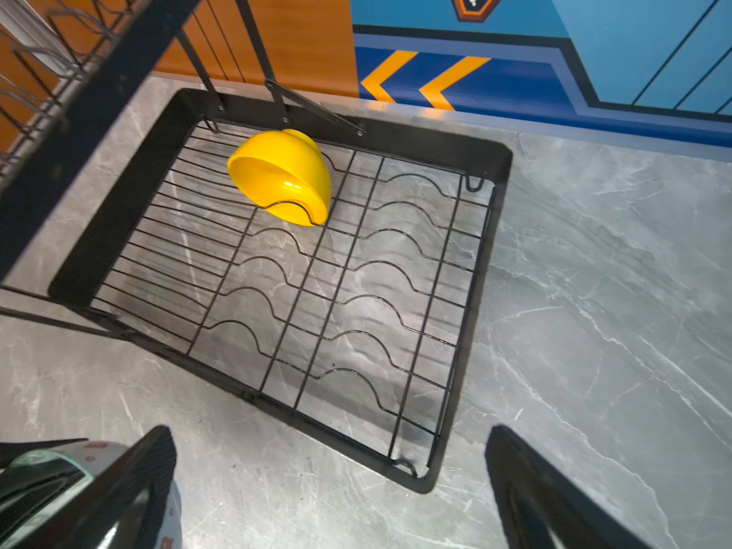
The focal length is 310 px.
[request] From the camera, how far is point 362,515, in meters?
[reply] 0.274
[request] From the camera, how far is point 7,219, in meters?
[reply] 0.100
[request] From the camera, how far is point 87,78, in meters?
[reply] 0.115
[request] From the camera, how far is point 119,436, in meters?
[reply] 0.306
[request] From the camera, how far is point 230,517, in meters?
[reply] 0.278
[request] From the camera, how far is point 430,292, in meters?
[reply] 0.329
